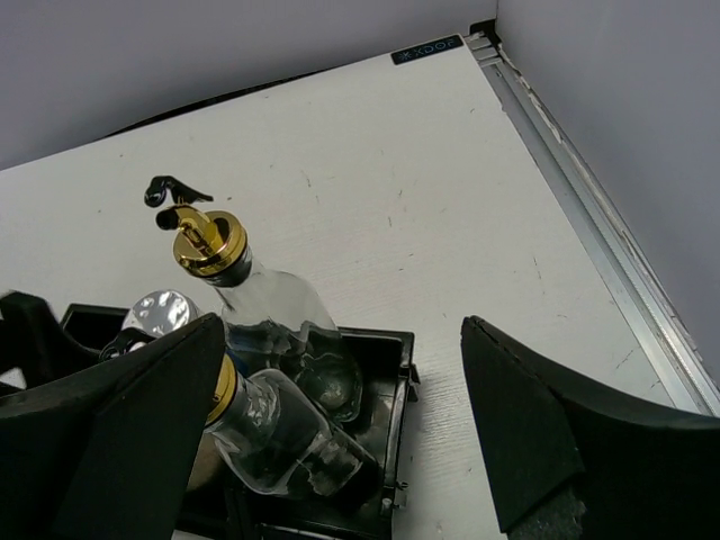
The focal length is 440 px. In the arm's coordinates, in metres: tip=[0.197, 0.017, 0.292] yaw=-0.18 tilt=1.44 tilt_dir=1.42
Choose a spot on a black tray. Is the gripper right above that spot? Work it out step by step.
Black tray: pixel (221, 511)
Going straight down, the gripper lands at: (420, 461)
Gap right in the picture ≈ -0.164 m
Gap up in the picture ≈ -0.041 m
Picture right, in the arm's axes = (cos(yaw), sin(yaw)) = (cos(-0.18), sin(-0.18)) = (0.984, -0.179)
Picture up, in the arm's axes = (-sin(yaw), cos(yaw)) = (0.179, 0.984)
Move = gap right × picture right + gap up × picture up = -0.164 × (0.984, -0.179) + (-0.041) × (0.179, 0.984) = (-0.169, -0.011) m
New position = tip + move = (0.197, 0.017) + (-0.169, -0.011) = (0.028, 0.006) m
Distance to move = √((-0.169)² + (-0.011)²) = 0.169 m
Lined up (within 0.02 m)? 0.169 ≥ 0.02, so no
